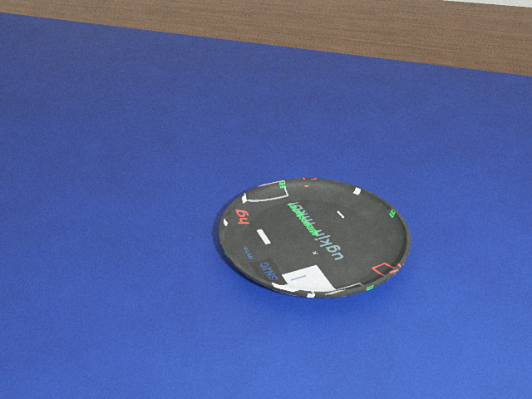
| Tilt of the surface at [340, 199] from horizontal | 20° |
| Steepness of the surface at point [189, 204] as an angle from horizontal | 0° |
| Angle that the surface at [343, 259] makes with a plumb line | 90° |
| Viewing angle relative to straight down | 56° |
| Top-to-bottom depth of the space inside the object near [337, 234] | 1.5 cm |
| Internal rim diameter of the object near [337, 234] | 17.4 cm |
